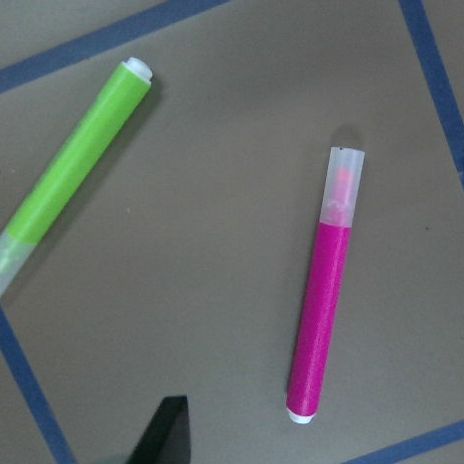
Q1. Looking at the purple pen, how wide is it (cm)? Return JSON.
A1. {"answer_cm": 1.5}

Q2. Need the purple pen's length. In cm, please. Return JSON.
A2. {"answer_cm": 13.1}

